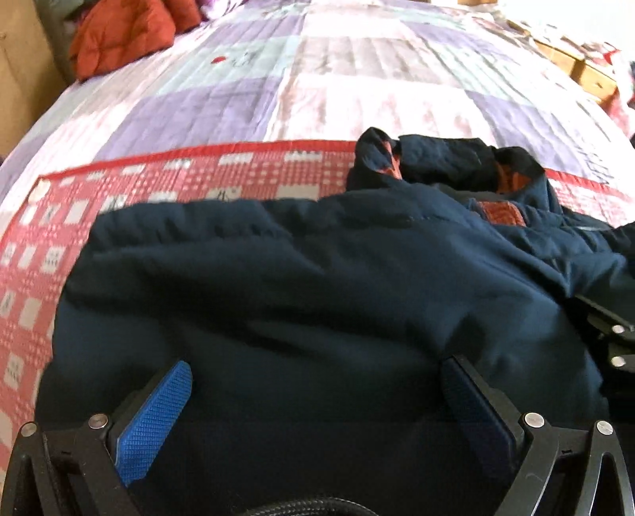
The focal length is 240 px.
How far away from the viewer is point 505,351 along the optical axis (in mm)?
92

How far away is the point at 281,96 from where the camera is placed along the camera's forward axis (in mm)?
373

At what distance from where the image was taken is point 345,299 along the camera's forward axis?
0.334 feet

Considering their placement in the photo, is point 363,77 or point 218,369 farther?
point 363,77

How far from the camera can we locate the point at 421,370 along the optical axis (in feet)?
0.310

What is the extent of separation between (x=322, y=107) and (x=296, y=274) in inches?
13.62

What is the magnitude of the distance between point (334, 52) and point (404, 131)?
47.7 cm

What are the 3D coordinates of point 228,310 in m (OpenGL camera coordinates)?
(-0.038, -0.020, -0.107)

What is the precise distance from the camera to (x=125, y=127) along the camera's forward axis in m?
0.389

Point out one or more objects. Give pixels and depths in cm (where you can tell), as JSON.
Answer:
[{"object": "red checked band", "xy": [178, 178]}, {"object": "large navy padded jacket", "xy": [301, 273], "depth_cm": 10.5}]

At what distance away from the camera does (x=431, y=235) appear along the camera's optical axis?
0.112m

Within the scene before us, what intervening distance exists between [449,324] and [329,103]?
15.11 inches

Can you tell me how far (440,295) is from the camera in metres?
0.103

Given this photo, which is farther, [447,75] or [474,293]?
[447,75]

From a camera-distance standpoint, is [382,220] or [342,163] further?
[342,163]

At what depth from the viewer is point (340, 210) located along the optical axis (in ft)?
0.391

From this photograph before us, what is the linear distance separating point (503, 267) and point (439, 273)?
46mm

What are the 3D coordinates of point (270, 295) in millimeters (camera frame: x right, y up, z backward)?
(-19, -13, -106)
